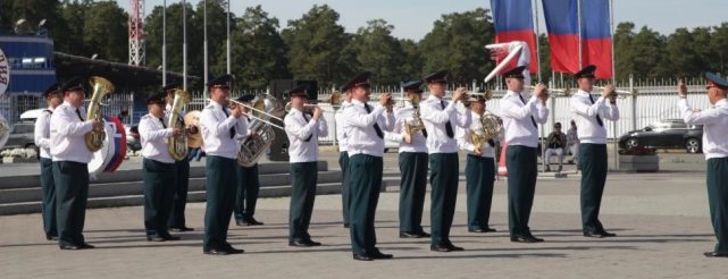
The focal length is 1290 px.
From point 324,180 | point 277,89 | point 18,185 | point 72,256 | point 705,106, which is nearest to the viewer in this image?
point 72,256

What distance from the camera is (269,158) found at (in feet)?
93.8

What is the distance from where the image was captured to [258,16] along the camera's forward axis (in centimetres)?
6981

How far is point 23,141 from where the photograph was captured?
131ft

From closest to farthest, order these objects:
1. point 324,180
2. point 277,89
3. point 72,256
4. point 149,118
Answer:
point 72,256 < point 149,118 < point 324,180 < point 277,89

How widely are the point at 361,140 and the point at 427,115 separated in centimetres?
128

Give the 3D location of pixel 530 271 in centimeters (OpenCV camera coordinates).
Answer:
(143, 114, 1107)

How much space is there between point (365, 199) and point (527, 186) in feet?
8.30

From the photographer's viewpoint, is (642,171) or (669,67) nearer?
(642,171)

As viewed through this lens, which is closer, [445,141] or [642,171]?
[445,141]

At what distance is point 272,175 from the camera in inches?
918

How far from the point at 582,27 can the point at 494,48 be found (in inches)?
186

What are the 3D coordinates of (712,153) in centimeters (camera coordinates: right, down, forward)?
(331, 13, 1227)

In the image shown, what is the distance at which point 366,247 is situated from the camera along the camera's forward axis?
1210 cm

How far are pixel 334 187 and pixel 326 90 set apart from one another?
40.3m

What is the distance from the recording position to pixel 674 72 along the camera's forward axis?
69.2 metres

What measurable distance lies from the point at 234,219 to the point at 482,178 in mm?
4305

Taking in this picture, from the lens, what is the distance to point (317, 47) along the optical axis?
71620mm

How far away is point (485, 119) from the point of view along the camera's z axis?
612 inches

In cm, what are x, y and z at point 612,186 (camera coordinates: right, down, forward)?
(484, 92, 2512)

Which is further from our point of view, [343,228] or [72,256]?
[343,228]

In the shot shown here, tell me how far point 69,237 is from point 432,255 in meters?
3.91

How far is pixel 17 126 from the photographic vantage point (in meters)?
40.9
